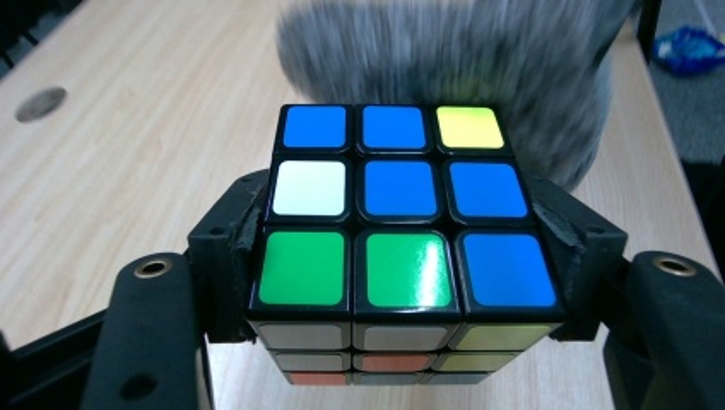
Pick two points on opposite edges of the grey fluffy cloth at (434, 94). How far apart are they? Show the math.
Real span ≈ 8.5 cm
Edges: (306, 94), (607, 94)
Apparent span = 607 - 306 = 301 px
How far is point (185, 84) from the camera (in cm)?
33.4
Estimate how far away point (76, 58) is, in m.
0.40
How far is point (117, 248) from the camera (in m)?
0.24
